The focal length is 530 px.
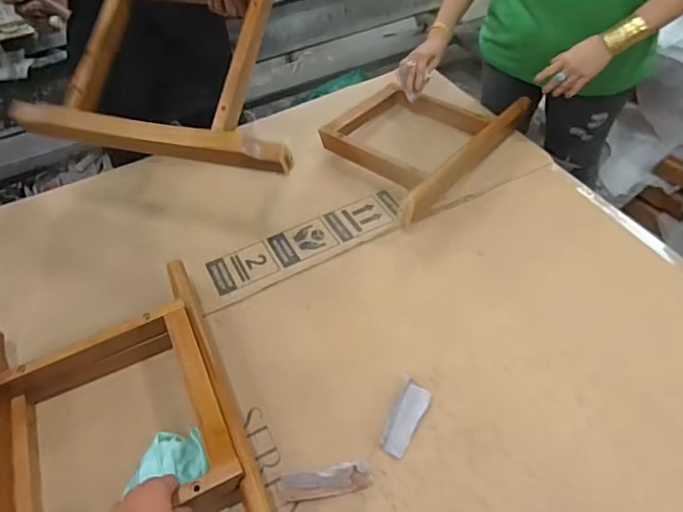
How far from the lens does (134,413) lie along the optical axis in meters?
0.869

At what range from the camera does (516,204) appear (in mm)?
1093

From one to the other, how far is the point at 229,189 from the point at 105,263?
30.0 cm

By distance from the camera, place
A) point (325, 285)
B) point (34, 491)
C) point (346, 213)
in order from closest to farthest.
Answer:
point (34, 491) → point (325, 285) → point (346, 213)

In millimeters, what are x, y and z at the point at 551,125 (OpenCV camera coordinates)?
(536, -344, 1372)

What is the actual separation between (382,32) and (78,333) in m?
2.304

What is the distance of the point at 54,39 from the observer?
56.41 inches

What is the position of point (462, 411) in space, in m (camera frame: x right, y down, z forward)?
(0.175, 0.224, 0.830)

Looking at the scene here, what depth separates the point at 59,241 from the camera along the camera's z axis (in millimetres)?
1072

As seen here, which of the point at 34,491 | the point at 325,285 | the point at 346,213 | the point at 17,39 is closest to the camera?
the point at 34,491

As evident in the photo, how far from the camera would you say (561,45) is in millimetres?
1157

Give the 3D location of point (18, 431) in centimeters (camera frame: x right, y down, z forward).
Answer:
(-48.7, 26.0, 78.9)

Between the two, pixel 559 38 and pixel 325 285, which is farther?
pixel 559 38

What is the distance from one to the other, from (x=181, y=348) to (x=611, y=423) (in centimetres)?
63.8

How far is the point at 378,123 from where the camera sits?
127.6 cm

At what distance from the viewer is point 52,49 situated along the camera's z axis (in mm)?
1444

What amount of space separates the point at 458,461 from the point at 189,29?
1044 millimetres

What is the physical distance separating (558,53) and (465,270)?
56.6cm

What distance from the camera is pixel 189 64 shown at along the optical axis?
47.86 inches

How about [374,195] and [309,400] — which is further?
[374,195]

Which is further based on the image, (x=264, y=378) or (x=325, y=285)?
(x=325, y=285)

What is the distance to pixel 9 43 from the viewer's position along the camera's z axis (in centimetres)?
128.9

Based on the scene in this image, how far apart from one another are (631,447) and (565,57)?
2.420 feet
